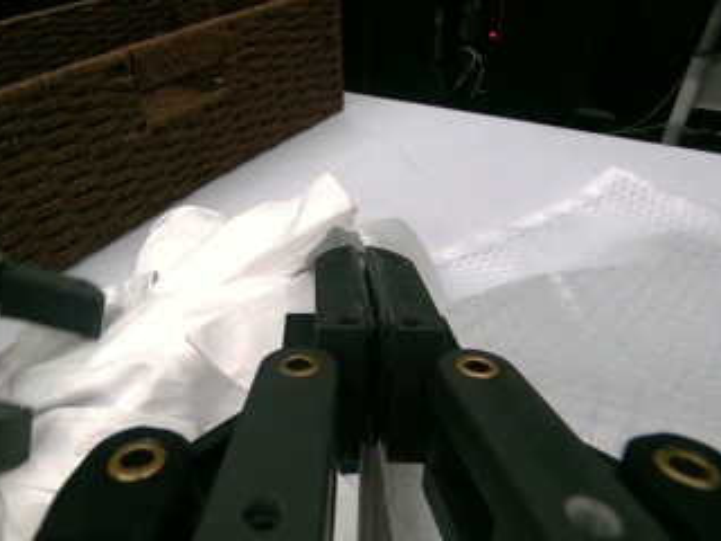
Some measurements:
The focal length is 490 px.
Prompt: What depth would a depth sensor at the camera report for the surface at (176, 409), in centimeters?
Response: ~18.1 centimeters

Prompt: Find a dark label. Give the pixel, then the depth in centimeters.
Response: I'd need a view that shows the dark label, and this one doesn't.

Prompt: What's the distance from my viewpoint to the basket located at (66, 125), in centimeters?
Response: ~29.5 centimeters

